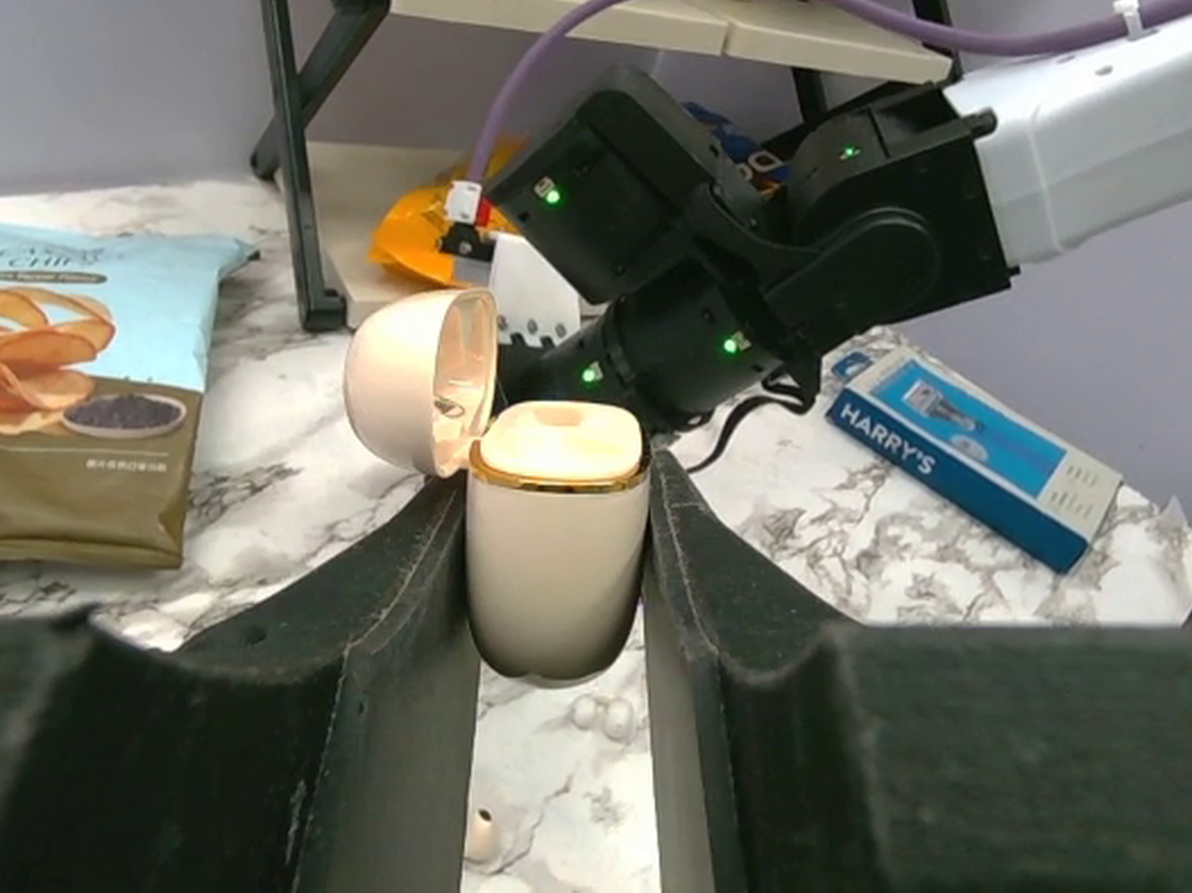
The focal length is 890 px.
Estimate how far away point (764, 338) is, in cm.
30.8
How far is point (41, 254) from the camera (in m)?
0.495
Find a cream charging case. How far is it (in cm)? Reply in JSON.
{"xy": [556, 468], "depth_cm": 10.6}
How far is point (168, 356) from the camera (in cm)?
44.9
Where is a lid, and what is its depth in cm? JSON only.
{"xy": [420, 381], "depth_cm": 11.2}
